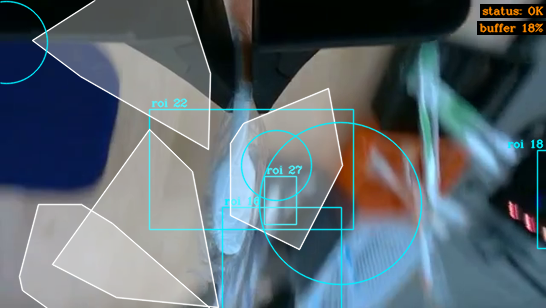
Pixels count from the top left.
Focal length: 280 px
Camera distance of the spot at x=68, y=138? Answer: roughly 10.4 inches
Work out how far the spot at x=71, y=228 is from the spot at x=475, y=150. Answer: roughly 19.1 inches
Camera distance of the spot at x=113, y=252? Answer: roughly 14.0 inches
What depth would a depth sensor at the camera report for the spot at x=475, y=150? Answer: roughly 12.7 inches
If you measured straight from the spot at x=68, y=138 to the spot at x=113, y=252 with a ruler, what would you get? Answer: roughly 6.8 inches
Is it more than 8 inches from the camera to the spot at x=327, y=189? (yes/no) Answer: yes
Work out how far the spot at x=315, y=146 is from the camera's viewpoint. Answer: roughly 13.5 inches
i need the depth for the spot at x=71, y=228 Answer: roughly 12.6 inches
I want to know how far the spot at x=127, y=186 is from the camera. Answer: roughly 12.2 inches
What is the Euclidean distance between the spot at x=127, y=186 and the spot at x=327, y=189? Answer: roughly 9.0 inches
